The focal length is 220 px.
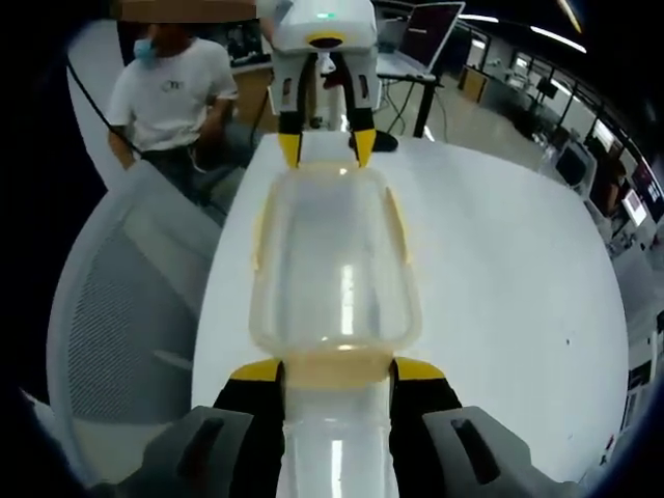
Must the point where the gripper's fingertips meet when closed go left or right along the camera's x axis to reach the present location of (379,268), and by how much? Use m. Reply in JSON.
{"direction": "right", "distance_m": 0.034}

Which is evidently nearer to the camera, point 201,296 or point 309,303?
point 309,303

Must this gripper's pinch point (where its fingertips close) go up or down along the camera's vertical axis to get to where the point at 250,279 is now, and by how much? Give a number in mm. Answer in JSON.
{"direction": "up", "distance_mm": 26}

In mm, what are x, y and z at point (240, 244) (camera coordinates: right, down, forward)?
(-133, -17, 287)

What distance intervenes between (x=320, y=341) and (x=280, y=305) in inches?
2.10

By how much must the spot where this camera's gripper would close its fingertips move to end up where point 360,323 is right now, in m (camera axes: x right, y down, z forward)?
(0.013, 0.009, 0.077)

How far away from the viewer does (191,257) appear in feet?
0.847

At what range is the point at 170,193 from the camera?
22.4cm

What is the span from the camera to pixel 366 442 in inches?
6.65

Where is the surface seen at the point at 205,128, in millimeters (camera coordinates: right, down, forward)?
(-540, -535, 684)

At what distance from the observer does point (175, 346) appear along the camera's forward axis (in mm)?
207

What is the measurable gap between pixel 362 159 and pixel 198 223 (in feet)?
0.790

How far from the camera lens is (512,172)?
16.81 inches

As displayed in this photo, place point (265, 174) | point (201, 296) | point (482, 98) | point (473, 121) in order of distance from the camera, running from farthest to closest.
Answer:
point (482, 98)
point (473, 121)
point (265, 174)
point (201, 296)

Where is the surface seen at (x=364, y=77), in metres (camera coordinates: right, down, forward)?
(0.026, -0.162, 0.149)

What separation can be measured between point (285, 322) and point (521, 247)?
413 millimetres

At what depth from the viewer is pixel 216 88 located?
649mm

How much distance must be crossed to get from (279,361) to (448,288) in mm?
239

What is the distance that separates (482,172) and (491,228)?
18.4cm

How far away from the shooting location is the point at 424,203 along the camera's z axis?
33.5 centimetres

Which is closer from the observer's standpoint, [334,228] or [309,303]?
[309,303]

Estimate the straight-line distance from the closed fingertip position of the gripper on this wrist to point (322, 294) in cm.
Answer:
9.2

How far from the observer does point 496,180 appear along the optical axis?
1.299 feet

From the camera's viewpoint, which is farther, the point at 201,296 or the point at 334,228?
the point at 201,296

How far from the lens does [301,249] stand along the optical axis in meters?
0.233

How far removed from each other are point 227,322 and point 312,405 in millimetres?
136

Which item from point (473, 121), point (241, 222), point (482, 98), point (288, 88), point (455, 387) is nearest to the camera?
point (288, 88)
